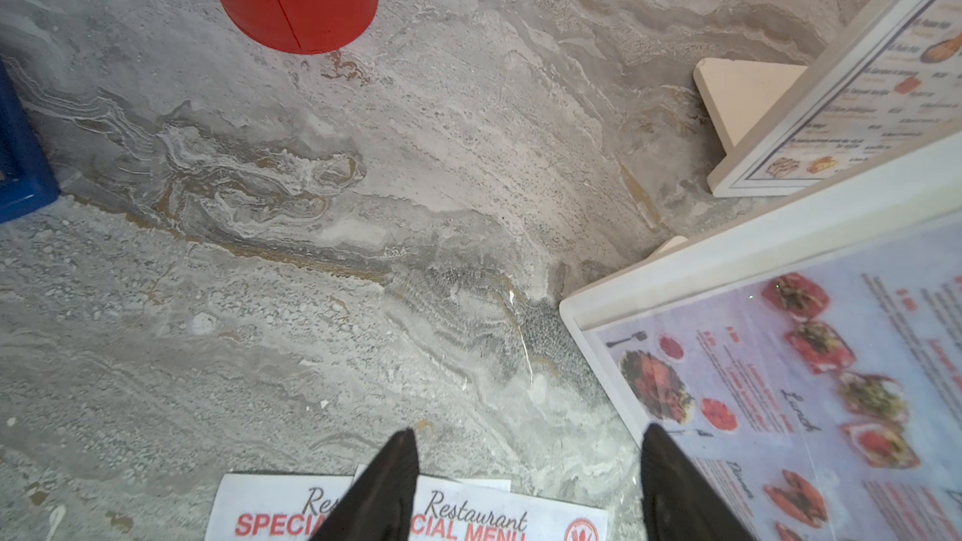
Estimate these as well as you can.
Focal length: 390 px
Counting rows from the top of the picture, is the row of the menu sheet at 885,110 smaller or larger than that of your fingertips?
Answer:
smaller
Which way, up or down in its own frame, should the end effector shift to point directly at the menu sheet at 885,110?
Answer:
up
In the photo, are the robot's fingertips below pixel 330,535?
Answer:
no
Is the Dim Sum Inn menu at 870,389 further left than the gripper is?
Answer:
no
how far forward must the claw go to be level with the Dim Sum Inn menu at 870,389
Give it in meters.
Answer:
0.024
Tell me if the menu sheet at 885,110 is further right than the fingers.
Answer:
yes
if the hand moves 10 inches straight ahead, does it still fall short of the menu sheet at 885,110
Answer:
no
